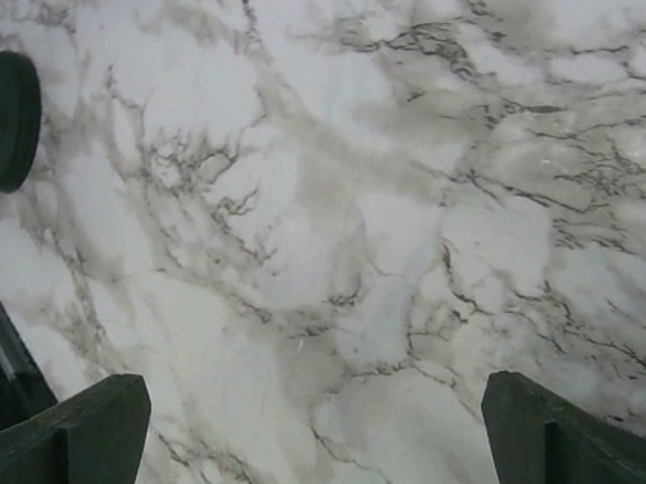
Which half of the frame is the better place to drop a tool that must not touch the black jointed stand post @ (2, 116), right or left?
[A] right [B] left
A
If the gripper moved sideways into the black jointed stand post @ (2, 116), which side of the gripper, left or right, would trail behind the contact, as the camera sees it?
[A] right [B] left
A
